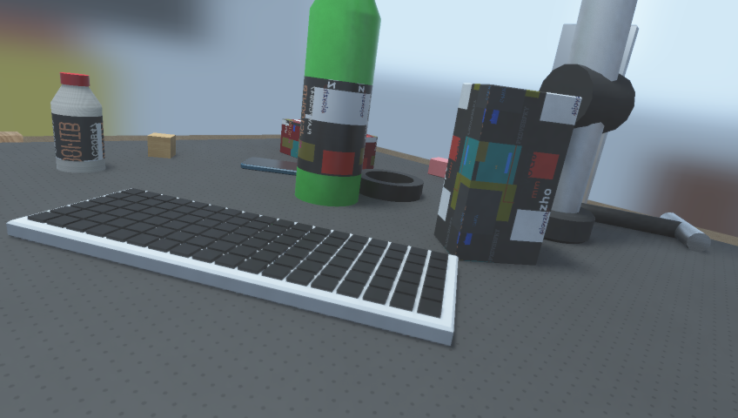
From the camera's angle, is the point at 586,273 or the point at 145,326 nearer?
the point at 145,326

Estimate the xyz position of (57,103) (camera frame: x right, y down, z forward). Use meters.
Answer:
(-0.378, -0.128, 0.492)

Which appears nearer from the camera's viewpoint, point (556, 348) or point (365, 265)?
point (556, 348)

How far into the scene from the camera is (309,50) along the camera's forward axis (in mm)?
487

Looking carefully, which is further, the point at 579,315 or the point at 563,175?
the point at 563,175

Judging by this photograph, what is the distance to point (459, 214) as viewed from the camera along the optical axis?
0.40 m

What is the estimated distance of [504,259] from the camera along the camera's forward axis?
41.3 centimetres

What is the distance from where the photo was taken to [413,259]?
350mm

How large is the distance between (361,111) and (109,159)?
0.39 meters

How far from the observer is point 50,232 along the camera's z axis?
12.55 inches

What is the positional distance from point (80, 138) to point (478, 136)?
48.1 centimetres

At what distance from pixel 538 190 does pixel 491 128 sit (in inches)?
3.19

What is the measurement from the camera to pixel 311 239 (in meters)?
0.36

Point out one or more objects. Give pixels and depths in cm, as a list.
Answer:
- box (503, 172): 38.3 cm
- bottle (77, 126): 50.2 cm
- keyboard (260, 259): 31.3 cm

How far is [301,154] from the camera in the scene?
521 millimetres

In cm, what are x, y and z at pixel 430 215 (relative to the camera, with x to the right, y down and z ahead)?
(8.2, 0.9, 54.3)

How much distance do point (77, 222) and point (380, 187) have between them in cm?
35.9

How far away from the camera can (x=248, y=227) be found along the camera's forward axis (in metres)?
0.38
